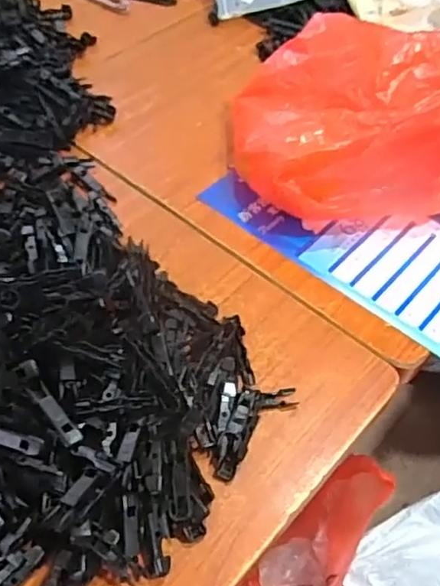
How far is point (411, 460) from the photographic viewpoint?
1029 millimetres

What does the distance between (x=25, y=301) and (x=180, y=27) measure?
0.502m

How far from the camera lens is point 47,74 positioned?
633 millimetres

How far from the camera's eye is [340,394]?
442 millimetres

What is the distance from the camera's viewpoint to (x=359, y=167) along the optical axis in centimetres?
49.6

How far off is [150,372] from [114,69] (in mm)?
445

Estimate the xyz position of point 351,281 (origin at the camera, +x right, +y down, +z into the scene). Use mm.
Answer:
(119, -8, 518)

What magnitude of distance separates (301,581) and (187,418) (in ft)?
1.794

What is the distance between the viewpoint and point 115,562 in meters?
0.341

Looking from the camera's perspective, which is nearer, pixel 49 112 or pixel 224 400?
pixel 224 400

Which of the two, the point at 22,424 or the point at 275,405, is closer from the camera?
the point at 22,424

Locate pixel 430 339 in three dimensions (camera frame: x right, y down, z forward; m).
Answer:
(0.178, 0.041, 0.480)

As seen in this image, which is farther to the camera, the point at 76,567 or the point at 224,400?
the point at 224,400

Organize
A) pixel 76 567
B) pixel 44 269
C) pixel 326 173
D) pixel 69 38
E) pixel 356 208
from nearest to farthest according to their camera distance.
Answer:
pixel 76 567 → pixel 44 269 → pixel 326 173 → pixel 356 208 → pixel 69 38

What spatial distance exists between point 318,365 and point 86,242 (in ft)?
0.702

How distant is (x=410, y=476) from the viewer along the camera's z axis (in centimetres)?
99.5

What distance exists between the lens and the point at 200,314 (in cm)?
47.6

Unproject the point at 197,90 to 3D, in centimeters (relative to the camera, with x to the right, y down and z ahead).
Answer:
(-2.6, -22.9, 69.3)

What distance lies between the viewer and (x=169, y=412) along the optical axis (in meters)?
0.394

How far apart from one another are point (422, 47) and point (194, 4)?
0.353 m

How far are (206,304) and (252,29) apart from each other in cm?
45.2

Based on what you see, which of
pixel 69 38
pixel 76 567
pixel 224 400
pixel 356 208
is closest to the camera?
pixel 76 567

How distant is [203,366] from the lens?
0.433 meters
